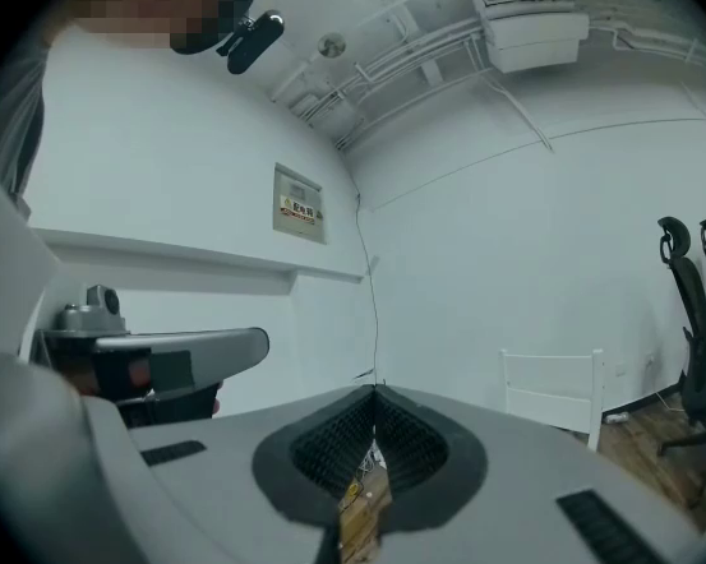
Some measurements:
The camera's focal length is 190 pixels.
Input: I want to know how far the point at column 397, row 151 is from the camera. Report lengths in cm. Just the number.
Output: 156.7
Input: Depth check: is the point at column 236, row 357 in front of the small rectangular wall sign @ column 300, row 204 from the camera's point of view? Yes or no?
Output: yes
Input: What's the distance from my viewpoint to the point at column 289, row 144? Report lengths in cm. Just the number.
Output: 127.6
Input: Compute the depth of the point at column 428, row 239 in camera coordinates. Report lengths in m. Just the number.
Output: 1.371
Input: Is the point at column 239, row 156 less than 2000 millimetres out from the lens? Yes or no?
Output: yes
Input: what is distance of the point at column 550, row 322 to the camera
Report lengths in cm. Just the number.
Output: 81.3
